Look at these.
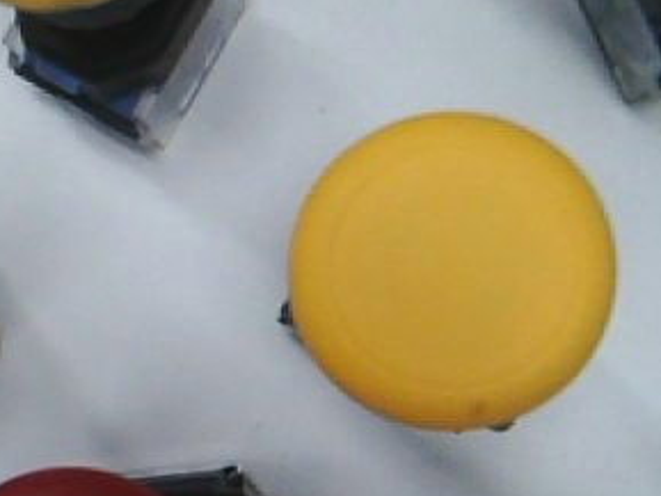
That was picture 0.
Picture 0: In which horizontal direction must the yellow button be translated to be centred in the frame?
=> left
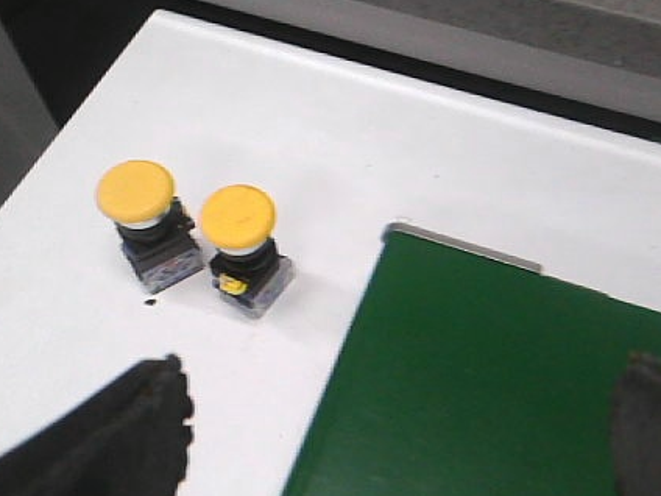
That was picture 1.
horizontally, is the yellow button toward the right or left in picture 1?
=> left
